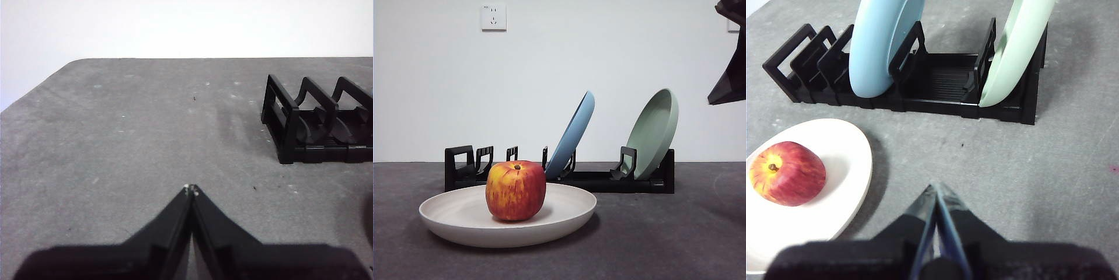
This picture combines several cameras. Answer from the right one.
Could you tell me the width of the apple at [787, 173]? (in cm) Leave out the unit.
7.5
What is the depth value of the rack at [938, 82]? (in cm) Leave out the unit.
40.3
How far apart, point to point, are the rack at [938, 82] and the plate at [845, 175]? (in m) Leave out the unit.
0.192
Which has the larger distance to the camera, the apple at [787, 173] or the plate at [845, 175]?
plate
